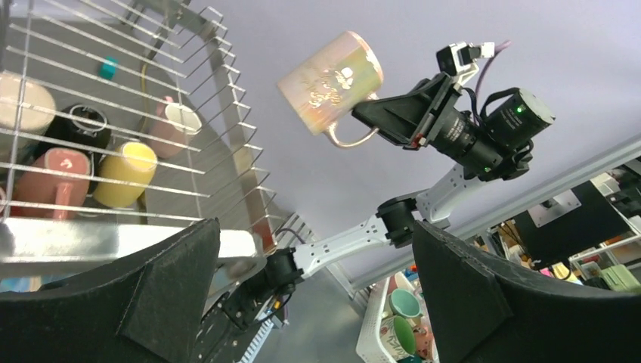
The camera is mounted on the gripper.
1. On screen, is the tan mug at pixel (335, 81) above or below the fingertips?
The tan mug at pixel (335, 81) appears above the fingertips in the shot.
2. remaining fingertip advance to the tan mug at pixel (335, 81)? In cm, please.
About 25.6 centimetres.
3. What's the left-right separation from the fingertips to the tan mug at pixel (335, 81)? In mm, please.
It's 20 millimetres to the right.
